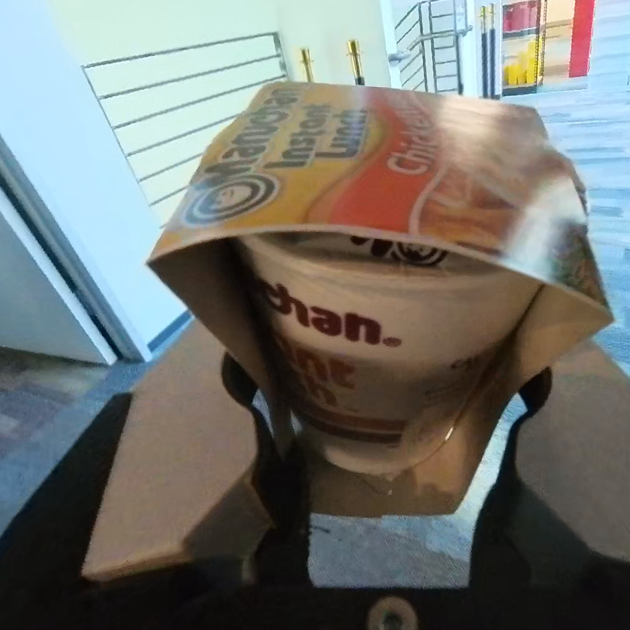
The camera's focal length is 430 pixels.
<question>Distance of the spot at (358, 364) from the lens?
(a) 0.029 metres
(b) 0.052 metres
(c) 0.163 metres
(d) 0.092 metres</question>
<answer>d</answer>
<question>Give me the depth of the spot at (139, 446).
(a) 0.046 metres
(b) 0.082 metres</question>
<answer>b</answer>
<question>Farther one, the spot at (424, 183) or the spot at (47, 347)?
(a) the spot at (47, 347)
(b) the spot at (424, 183)</question>
<answer>a</answer>
<question>Q: distance between the spot at (358, 364) and the spot at (10, 5)?
(a) 0.575 metres
(b) 3.767 metres
(c) 1.076 metres
(d) 2.013 metres</question>
<answer>d</answer>
<question>Compare the spot at (415, 57) with the spot at (520, 192): which one is closer to the camera?
(a) the spot at (520, 192)
(b) the spot at (415, 57)</question>
<answer>a</answer>
<question>Work out how far the spot at (10, 5) is from the camera's viewpoint.
(a) 2.838 metres
(b) 0.489 metres
(c) 0.878 metres
(d) 1.579 metres</question>
<answer>d</answer>
<question>Estimate the true distance between the spot at (415, 57) and the spot at (47, 347).
(a) 4.854 metres
(b) 3.391 metres
(c) 6.950 metres</question>
<answer>b</answer>
<question>I need the actual distance from the spot at (520, 192) to the spot at (139, 446), not the on-screen one.
(a) 0.044 metres
(b) 0.012 metres
(c) 0.083 metres
(d) 0.023 metres</question>
<answer>c</answer>
